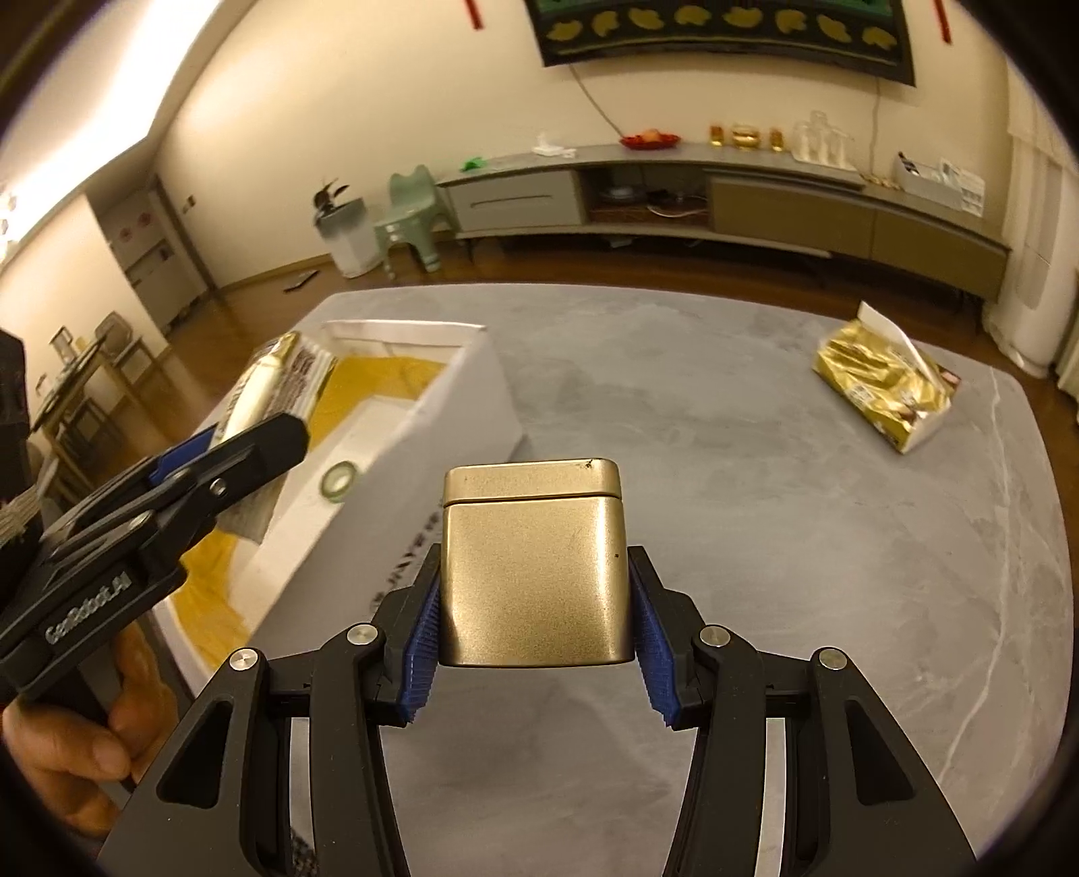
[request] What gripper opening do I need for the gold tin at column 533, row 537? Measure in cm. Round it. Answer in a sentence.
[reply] The span of the gold tin at column 533, row 537 from edge to edge is 4 cm.
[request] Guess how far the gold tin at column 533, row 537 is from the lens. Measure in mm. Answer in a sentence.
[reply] The distance from the camera to the gold tin at column 533, row 537 is 97 mm.
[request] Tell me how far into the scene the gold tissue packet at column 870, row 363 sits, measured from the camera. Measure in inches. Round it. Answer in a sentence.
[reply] Measured from the camera, the gold tissue packet at column 870, row 363 is 11 in away.
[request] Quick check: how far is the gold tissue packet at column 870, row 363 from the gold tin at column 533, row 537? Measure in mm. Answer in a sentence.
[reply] The gold tissue packet at column 870, row 363 and the gold tin at column 533, row 537 sit about 376 mm from each other.
